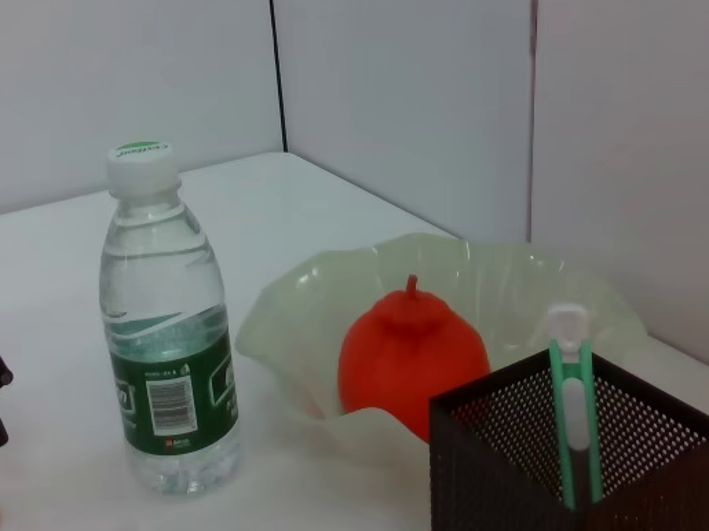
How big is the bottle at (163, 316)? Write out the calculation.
Physical size ~ 18.1 cm
Endpoints: (142, 143), (186, 495)
Size in the image = sqrt((186 - 142)**2 + (495 - 143)**2) = 355 px
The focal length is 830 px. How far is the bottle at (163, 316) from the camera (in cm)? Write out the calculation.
Depth = focal length * physical size / size in the image = 830 * 18.1 / 355 = 42.3 cm
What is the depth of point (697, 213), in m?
0.481
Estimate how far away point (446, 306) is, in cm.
45.0
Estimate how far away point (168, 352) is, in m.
0.396
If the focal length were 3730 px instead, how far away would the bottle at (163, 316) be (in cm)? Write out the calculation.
Depth = focal length * physical size / size in the image = 3730 * 18.1 / 355 = 190.2 cm
